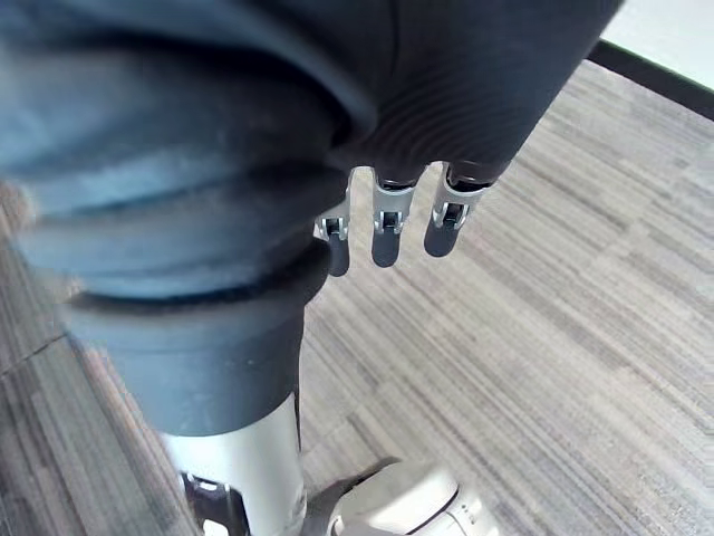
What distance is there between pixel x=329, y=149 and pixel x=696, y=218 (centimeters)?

I get 82 cm.

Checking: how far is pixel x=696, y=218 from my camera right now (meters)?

Roughly 0.59 m.

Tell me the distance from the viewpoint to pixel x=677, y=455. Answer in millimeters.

Pixel x=677, y=455 sits about 453 mm away.

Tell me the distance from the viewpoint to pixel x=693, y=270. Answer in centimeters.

Maybe 55 cm.

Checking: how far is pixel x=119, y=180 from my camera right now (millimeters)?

It's 43 mm away.

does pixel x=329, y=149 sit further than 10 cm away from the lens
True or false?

false

